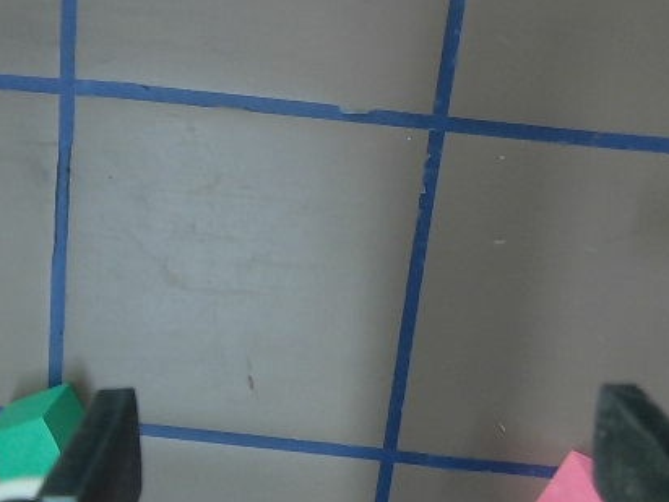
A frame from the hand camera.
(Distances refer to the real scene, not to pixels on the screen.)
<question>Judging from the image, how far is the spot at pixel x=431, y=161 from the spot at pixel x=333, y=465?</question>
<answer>8.9 inches.</answer>
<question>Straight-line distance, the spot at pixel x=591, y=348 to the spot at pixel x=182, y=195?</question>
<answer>11.5 inches.</answer>
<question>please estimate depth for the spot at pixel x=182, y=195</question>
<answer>19.4 inches.</answer>
